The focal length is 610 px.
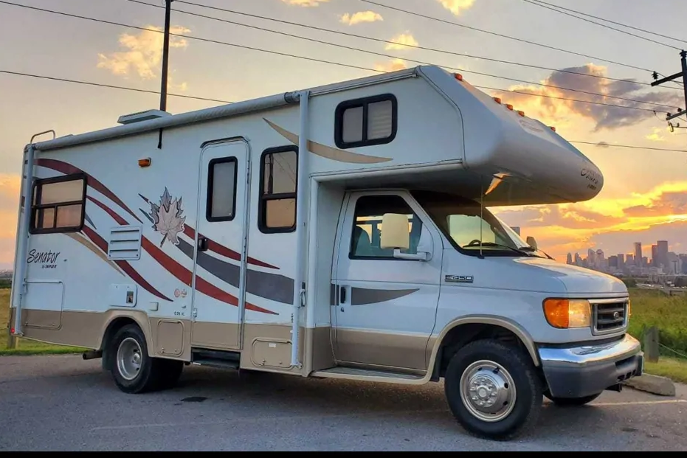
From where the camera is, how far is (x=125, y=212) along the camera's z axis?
800cm

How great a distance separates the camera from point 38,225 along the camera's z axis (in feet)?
29.3

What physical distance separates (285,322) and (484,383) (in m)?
2.13

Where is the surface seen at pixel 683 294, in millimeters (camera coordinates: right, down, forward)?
(11321, 2185, 20294)

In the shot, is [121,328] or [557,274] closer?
[557,274]

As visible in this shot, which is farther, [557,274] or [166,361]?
[166,361]

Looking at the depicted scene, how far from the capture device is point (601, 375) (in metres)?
5.23

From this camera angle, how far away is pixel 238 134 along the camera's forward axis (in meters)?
7.05

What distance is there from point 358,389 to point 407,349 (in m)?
2.24

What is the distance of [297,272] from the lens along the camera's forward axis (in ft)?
20.6

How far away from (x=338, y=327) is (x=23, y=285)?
514 cm

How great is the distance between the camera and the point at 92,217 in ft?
27.3

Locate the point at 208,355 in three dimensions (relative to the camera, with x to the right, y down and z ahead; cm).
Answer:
(-154, 145, 699)

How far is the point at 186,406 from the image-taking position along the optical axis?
701cm

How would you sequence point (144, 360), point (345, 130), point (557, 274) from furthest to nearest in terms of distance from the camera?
point (144, 360), point (345, 130), point (557, 274)

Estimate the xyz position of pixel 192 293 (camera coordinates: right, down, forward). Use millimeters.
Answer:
(-1760, 759, 7165)

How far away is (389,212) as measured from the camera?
243 inches

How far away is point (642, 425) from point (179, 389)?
5.43 m

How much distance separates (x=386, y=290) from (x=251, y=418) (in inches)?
77.7

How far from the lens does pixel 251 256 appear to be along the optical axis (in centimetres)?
672

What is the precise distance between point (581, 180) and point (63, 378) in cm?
763

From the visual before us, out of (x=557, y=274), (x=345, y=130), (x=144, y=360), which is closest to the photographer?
(x=557, y=274)

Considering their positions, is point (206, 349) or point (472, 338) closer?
point (472, 338)
